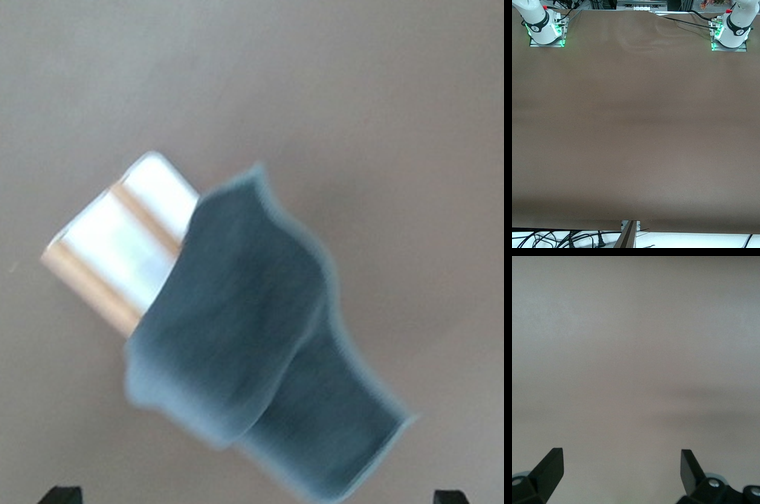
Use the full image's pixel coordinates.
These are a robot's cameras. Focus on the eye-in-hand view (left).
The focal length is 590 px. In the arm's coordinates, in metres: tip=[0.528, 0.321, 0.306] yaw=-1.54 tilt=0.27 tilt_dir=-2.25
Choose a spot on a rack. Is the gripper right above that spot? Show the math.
Rack: at (118, 247)
Spot straight below the gripper: (214, 300)
Gap right in the picture ≈ -0.064 m
Gap up in the picture ≈ 0.013 m
Picture right, in the arm's axes = (cos(yaw), sin(yaw)) = (cos(-1.54), sin(-1.54)) = (0.031, -1.000)
Picture up, in the arm's axes = (-sin(yaw), cos(yaw)) = (1.000, 0.031)
Move = gap right * picture right + gap up * picture up = -0.064 * (0.031, -1.000) + 0.013 * (1.000, 0.031) = (0.011, 0.064) m
Target = tip + move = (0.528, 0.321) + (0.011, 0.064) = (0.539, 0.385) m
Length of the move = sqrt(0.011^2 + 0.064^2) = 0.065 m
Lined up (within 0.02 m)? 0.065 >= 0.02, so no
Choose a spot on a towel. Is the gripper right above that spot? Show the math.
Towel: at (250, 348)
Spot straight below the gripper: (214, 300)
Gap right in the picture ≈ 0.020 m
Gap up in the picture ≈ -0.031 m
Picture right, in the arm's axes = (cos(yaw), sin(yaw)) = (cos(-1.54), sin(-1.54)) = (0.031, -1.000)
Picture up, in the arm's axes = (-sin(yaw), cos(yaw)) = (1.000, 0.031)
Move = gap right * picture right + gap up * picture up = 0.020 * (0.031, -1.000) + (-0.031) * (1.000, 0.031) = (-0.030, -0.021) m
Target = tip + move = (0.528, 0.321) + (-0.030, -0.021) = (0.498, 0.300) m
Length of the move = sqrt((-0.030)^2 + (-0.021)^2) = 0.037 m
Lined up (within 0.02 m)? 0.037 >= 0.02, so no
